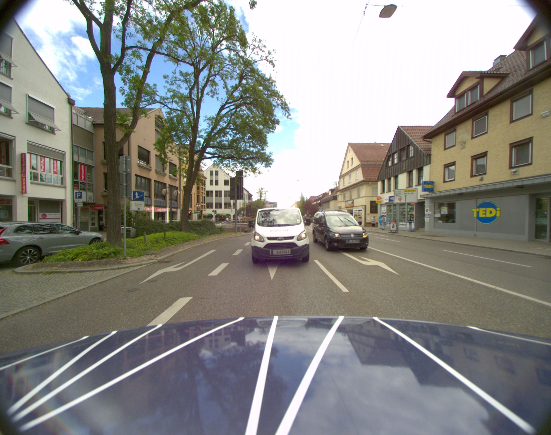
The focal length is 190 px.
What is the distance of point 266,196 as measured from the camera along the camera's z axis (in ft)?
259

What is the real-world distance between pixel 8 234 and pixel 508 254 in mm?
19857

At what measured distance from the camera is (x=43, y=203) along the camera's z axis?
55.2ft

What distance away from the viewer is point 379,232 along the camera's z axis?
19.9 m

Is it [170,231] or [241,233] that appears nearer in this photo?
[170,231]

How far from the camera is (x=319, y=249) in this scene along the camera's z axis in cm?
992

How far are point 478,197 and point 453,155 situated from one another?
4.14 meters

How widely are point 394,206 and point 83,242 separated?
89.2 ft

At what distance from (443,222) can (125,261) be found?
21.4 m

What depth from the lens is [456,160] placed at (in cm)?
1494

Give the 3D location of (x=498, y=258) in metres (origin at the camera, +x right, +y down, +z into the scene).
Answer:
(8.69, 1.50, 7.58)

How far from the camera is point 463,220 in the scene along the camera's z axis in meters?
14.2

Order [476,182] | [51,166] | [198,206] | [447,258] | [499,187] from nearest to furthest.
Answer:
1. [447,258]
2. [499,187]
3. [476,182]
4. [51,166]
5. [198,206]

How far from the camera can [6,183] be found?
12.8 m

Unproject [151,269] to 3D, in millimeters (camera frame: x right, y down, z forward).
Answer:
(-4520, 1786, 6963)

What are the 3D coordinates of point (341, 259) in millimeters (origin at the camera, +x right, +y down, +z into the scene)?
(2465, 1508, 7294)

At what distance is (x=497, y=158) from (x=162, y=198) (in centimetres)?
3291

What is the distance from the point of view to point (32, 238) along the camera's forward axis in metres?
7.45

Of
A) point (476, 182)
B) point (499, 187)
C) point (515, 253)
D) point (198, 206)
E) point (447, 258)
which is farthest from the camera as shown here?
point (198, 206)

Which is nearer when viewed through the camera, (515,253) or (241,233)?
(515,253)

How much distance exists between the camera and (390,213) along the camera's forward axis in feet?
78.6

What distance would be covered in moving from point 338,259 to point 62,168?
23.0 metres

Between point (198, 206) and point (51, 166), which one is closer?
point (51, 166)
